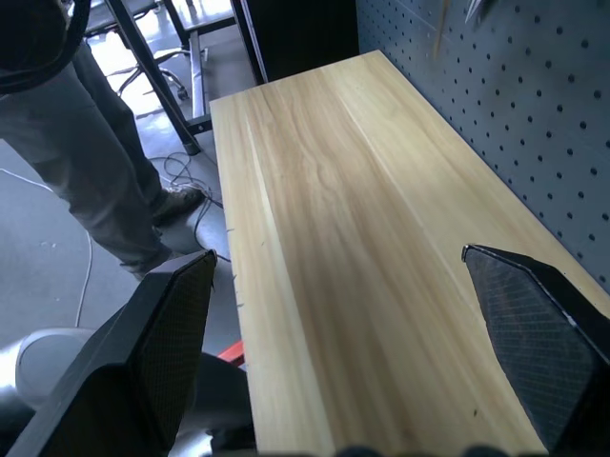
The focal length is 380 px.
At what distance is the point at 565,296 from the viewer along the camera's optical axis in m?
0.070

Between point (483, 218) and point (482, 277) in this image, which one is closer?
point (482, 277)

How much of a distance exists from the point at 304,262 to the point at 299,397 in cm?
12.2

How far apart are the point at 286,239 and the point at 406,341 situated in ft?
0.499

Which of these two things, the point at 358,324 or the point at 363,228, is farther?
the point at 363,228

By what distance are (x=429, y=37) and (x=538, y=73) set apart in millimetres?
182

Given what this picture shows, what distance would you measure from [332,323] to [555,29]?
0.264 metres

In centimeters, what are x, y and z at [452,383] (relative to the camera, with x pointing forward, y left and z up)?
(26.1, -10.6, -10.9)

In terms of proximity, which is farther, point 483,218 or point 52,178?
point 52,178

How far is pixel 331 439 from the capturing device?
0.250 metres

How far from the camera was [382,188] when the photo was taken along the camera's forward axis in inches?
15.51

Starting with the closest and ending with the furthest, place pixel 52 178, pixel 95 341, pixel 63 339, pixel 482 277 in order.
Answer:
pixel 95 341 → pixel 482 277 → pixel 63 339 → pixel 52 178

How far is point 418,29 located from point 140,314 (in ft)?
1.595

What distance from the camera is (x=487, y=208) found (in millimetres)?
347

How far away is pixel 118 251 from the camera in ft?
3.268

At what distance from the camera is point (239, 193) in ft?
1.456

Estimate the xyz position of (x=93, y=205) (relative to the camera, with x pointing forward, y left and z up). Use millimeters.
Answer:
(853, 473, 52)

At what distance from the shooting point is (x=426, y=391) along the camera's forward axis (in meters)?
0.260

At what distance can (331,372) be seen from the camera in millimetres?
279

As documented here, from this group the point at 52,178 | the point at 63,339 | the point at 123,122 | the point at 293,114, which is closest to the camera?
the point at 63,339

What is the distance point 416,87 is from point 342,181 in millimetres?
197

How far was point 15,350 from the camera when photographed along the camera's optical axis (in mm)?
315

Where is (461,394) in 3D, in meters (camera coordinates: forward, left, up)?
(0.255, -0.111, -0.115)
